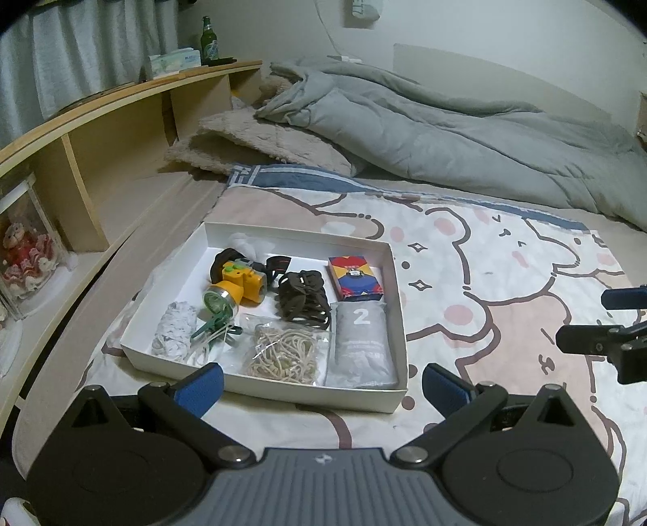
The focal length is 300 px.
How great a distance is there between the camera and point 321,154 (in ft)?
2.282

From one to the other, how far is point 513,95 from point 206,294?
141.2 cm

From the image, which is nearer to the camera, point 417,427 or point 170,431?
point 170,431

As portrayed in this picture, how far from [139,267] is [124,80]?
0.784 metres

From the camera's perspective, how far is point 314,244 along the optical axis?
1.615 feet

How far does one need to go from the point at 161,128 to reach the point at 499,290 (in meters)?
1.158

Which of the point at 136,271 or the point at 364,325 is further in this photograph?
the point at 136,271

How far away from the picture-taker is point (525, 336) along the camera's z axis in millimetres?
378

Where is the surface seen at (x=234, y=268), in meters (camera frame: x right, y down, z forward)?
(-0.117, -0.036, 0.385)

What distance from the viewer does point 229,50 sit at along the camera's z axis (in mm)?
970

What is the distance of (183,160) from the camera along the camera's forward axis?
703 millimetres

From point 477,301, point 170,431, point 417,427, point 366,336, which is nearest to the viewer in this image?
point 170,431

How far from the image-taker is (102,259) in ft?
1.549

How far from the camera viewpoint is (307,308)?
0.377m

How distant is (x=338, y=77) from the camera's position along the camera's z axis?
0.786 m

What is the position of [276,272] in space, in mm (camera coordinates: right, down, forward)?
(-63, -33, 407)

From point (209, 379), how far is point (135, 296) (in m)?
0.359

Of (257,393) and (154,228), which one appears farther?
(154,228)

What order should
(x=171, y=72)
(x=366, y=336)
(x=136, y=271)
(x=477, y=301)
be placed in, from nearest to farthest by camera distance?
1. (x=366, y=336)
2. (x=477, y=301)
3. (x=136, y=271)
4. (x=171, y=72)

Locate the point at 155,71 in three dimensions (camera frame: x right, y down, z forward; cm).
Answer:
(-52.8, -70.7, 63.9)

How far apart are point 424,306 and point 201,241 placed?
1.241 ft

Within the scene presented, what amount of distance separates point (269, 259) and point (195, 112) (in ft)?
2.900

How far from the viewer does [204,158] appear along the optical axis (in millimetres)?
705
